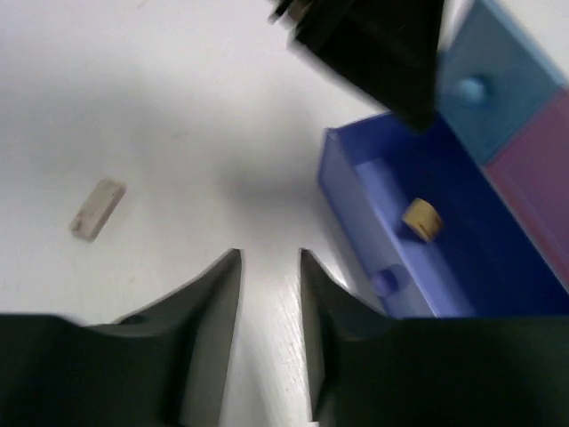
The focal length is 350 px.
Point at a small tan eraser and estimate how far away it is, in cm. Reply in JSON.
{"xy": [98, 208], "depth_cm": 29.4}
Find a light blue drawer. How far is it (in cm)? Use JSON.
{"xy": [496, 79], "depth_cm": 19.8}
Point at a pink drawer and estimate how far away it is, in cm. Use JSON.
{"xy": [528, 173], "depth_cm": 20.3}
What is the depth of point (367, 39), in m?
0.154
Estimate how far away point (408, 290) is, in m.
0.222
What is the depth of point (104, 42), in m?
0.386
